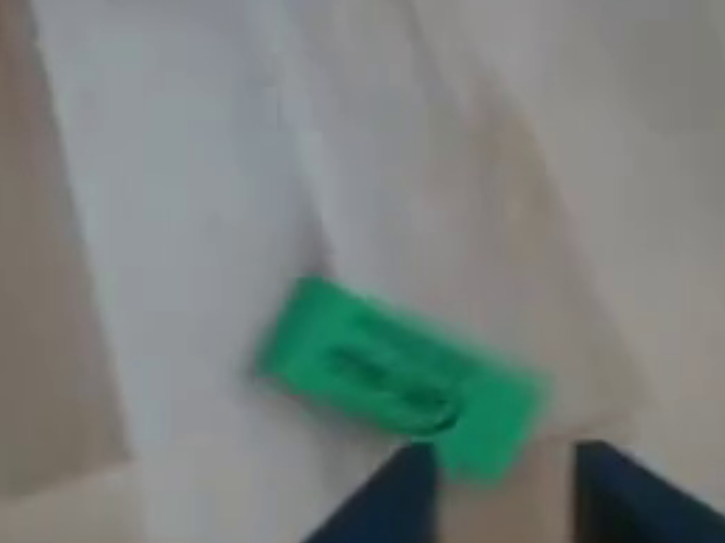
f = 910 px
Prompt: width of the eraser seen at (398,379)?
Response: The eraser seen at (398,379): about 0.021 m.

Prompt: In the real world, how long is the eraser seen at (398,379)?
Response: 0.051 m.

Prompt: Give me the range from the camera to the eraser seen at (398,379).
Response: 0.161 m or so.

